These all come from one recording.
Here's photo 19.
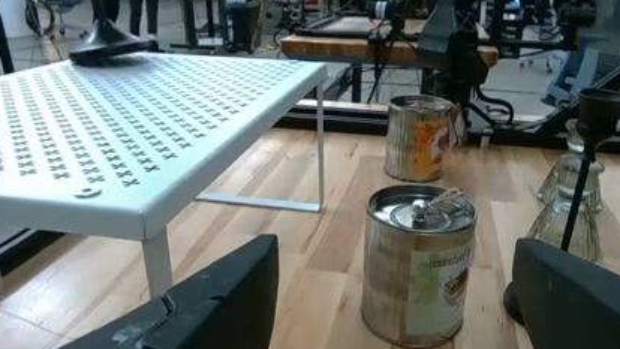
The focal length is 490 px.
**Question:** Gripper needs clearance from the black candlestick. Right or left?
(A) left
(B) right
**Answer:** (A) left

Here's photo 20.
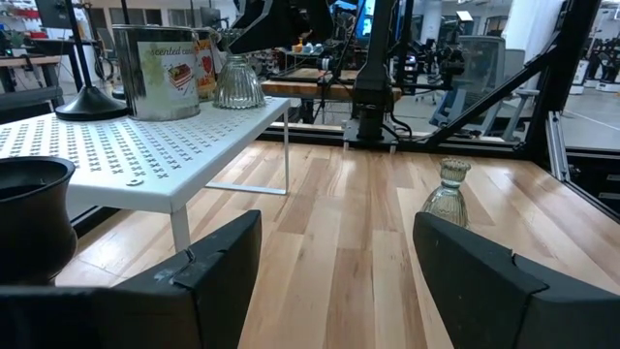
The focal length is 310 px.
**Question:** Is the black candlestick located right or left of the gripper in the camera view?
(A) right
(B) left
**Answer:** (B) left

